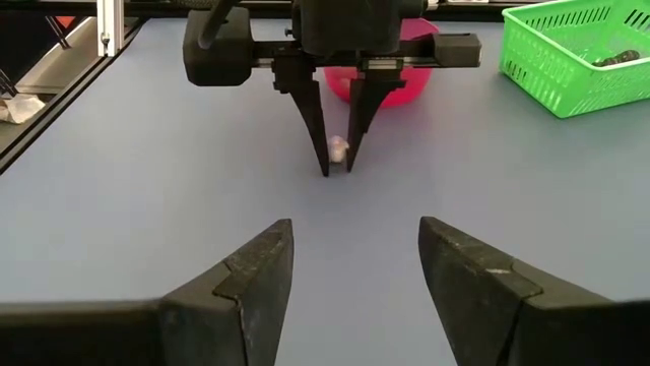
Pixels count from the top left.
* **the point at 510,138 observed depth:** 277 mm
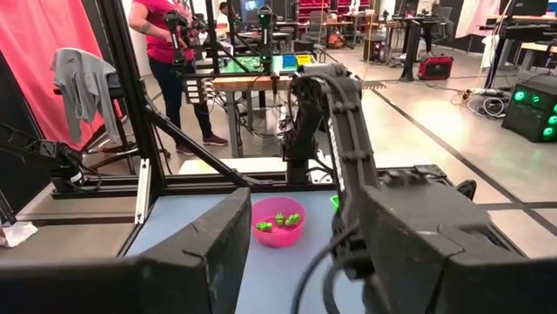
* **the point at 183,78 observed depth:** 2007 mm
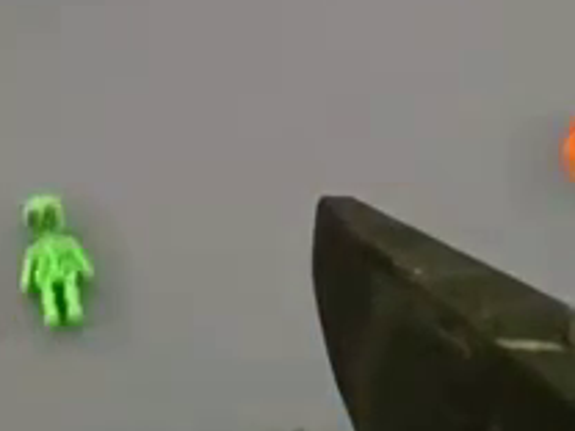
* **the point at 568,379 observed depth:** 72 mm
